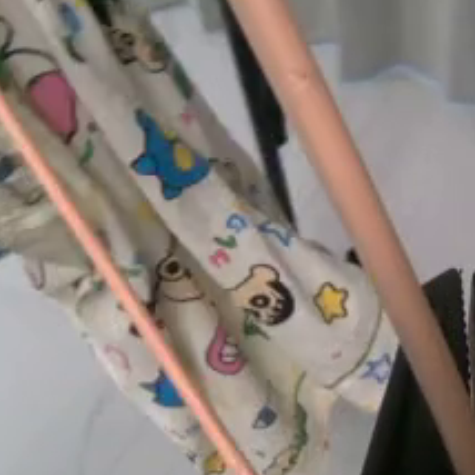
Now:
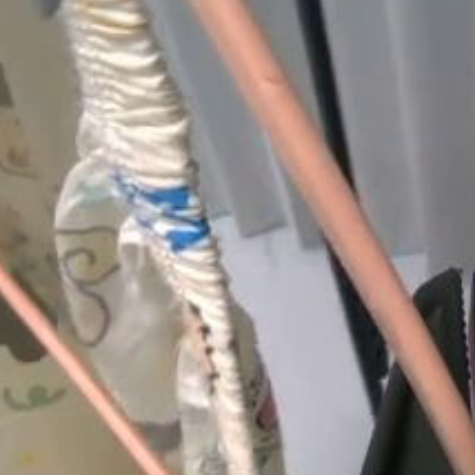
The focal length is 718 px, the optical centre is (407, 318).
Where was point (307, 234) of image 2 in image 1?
[209, 16]
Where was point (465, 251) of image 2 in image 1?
[379, 47]
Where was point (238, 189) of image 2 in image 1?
out of view
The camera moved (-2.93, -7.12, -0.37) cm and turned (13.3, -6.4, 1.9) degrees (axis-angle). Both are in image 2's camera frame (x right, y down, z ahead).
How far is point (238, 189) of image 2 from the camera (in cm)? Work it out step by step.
In image 1: out of view, so can't triangulate
Depth ≈ 176.9 cm
